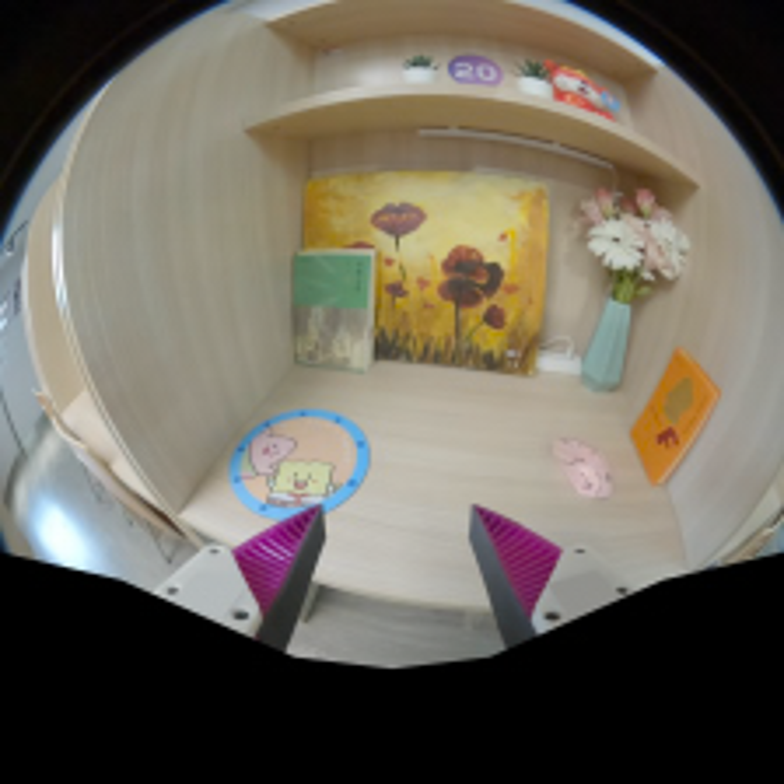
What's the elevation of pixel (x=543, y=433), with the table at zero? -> about 0.0 inches
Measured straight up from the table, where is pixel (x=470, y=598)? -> about 0.0 inches
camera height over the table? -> about 13.0 inches
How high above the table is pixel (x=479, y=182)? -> about 14.8 inches
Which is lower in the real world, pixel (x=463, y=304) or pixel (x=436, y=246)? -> pixel (x=463, y=304)
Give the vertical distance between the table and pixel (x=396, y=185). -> about 14.3 inches
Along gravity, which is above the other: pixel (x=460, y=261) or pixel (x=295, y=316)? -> pixel (x=460, y=261)
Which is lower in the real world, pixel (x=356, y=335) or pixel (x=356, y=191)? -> pixel (x=356, y=335)
